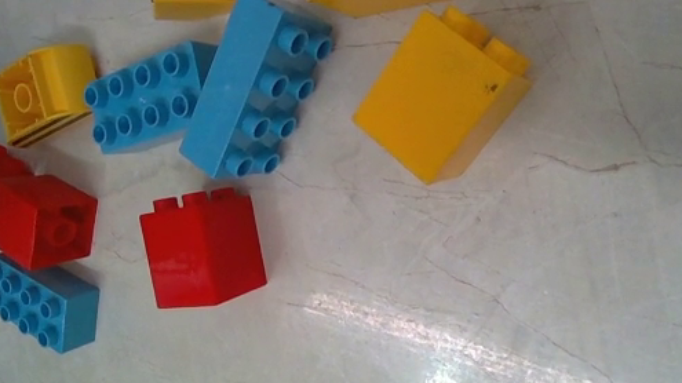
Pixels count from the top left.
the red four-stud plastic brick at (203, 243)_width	4 cm
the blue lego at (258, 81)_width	4 cm
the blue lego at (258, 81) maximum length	6 cm
